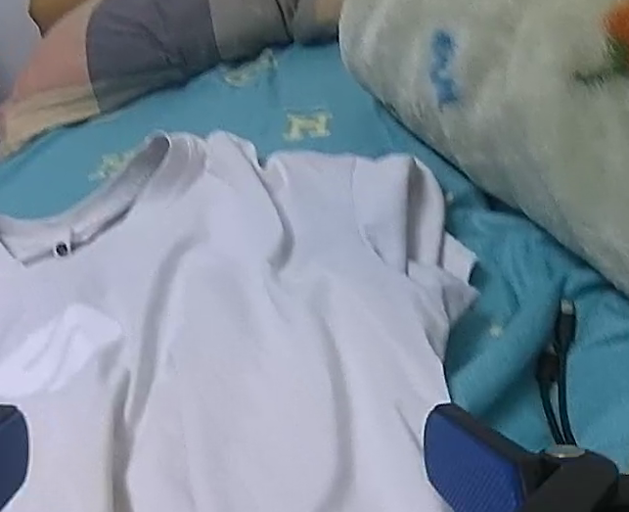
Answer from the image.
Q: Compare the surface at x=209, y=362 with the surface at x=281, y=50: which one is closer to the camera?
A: surface at x=209, y=362
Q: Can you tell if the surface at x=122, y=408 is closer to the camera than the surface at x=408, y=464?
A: no
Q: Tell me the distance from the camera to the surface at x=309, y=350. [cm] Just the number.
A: 35.2
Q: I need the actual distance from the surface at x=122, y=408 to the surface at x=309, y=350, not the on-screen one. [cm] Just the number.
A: 10.0
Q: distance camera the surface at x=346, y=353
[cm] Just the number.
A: 34.8
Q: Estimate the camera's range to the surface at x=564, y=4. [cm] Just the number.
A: 34.9
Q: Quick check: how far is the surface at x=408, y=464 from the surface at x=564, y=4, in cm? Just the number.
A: 24.2
